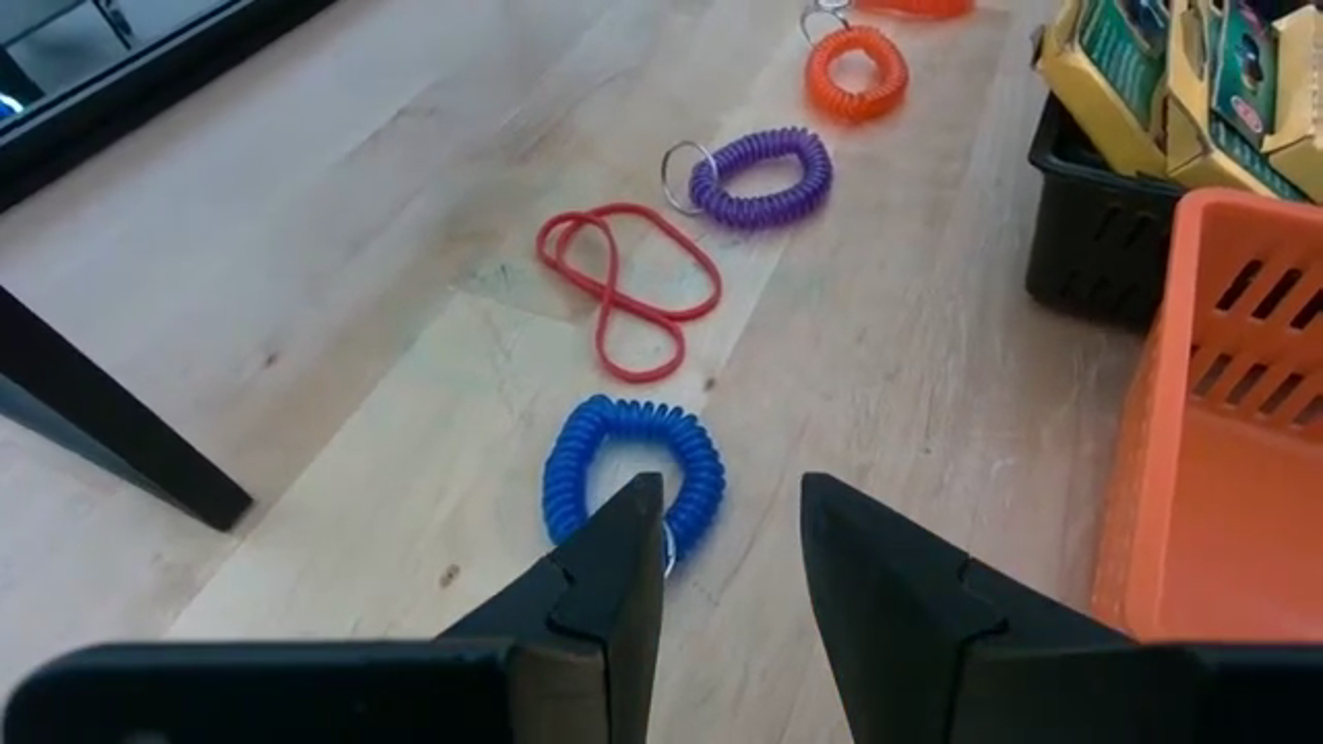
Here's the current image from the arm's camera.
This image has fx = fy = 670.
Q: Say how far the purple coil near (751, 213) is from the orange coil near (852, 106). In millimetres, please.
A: Close to 76 millimetres.
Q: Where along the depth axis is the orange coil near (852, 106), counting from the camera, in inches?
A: About 10.3 inches.
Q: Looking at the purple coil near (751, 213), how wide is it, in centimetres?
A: Just about 5.0 centimetres.
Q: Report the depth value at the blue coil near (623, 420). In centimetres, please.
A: Looks like 17.5 centimetres.
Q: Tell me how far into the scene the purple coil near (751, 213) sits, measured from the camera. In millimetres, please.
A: Approximately 227 millimetres.
